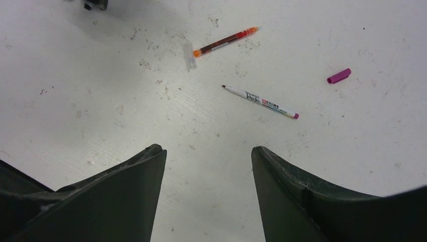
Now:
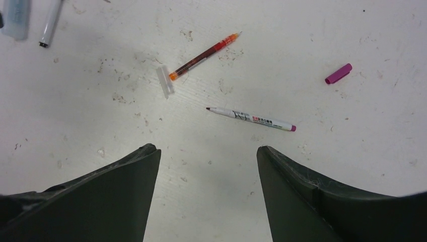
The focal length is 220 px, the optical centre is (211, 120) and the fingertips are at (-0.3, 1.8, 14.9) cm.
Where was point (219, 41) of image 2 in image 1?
[241, 30]
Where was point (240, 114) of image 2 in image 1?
[252, 95]
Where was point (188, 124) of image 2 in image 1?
[203, 97]
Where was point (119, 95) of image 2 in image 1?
[145, 62]
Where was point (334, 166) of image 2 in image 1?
[329, 157]
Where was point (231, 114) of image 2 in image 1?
[244, 94]
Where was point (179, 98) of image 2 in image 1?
[199, 73]
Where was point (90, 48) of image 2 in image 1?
[127, 17]
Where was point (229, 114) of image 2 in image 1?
[242, 94]
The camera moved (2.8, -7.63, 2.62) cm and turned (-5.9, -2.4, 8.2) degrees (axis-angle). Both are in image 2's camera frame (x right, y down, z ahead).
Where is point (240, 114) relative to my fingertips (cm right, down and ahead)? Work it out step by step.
Match in image 1: (252, 95)
Lens distortion: small
With the camera's turn undone = (252, 95) rotated by (5.9, 2.4, -8.2) degrees = (257, 65)
Disparity in y = 65 − 114 = -49 px
Pixels from centre = 65 − 120 = -55 px
Depth = (focal length × move down − pixels from centre × move ahead) / disparity = (220 × (-7.63) − (-55) × 2.62) / (-49) = (-1678.6 − (-144.1)) / (-49) = -1534.5 / (-49) = 31.3 cm
Right of the camera = (x − centre x) × depth / focal length = (240 − 211) × 31.3 / 220 = 4.1 cm
Down from the camera = (y − centre y) × depth / focal length = (114 − 120) × 31.3 / 220 = -0.9 cm
Offset = (right, down, depth) − fingertips = (4.1, -0.9, 31.3) − (-0.3, 1.8, 14.9) = (4.4, -2.7, 16.4) cm
Between the fingers? no
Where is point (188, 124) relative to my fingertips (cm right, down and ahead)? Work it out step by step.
Match in image 1: (203, 97)
Lens distortion: small
With the camera's turn undone = (203, 97) rotated by (5.9, 2.4, -8.2) degrees = (207, 75)
Disparity in y = 75 − 124 = -49 px
Pixels from centre = 75 − 120 = -45 px
Depth = (focal length × move down − pixels from centre × move ahead) / disparity = (220 × (-7.63) − (-45) × 2.62) / (-49) = (-1678.6 − (-117.9)) / (-49) = -1560.7 / (-49) = 31.9 cm
Right of the camera = (x − centre x) × depth / focal length = (188 − 211) × 31.9 / 220 = -3.3 cm
Down from the camera = (y − centre y) × depth / focal length = (124 − 120) × 31.9 / 220 = 0.6 cm
Offset = (right, down, depth) − fingertips = (-3.3, 0.6, 31.9) − (-0.3, 1.8, 14.9) = (-3.0, -1.2, 17.0) cm
Between the fingers? no
